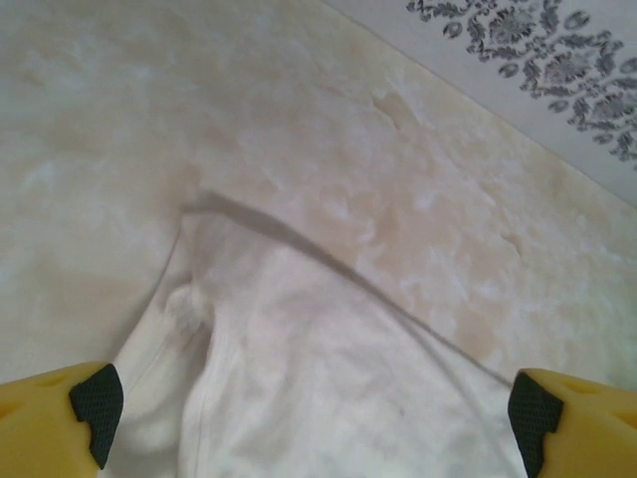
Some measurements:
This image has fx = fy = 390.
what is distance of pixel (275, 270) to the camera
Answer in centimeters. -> 25.1 cm
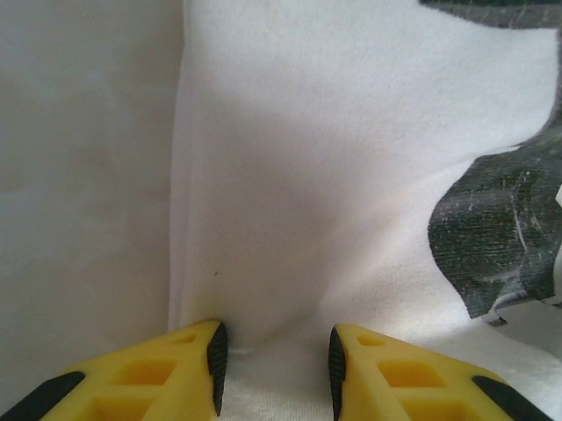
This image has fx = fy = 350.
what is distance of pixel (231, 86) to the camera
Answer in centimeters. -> 8.9 cm
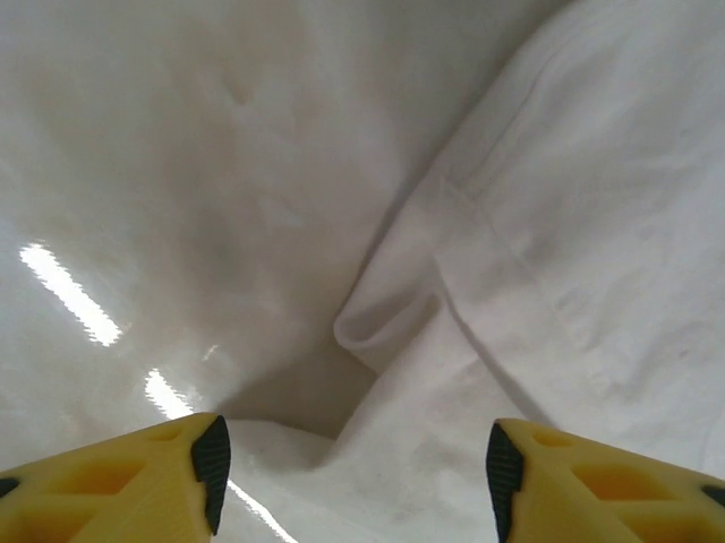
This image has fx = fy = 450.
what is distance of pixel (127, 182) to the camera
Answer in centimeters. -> 11.0 cm
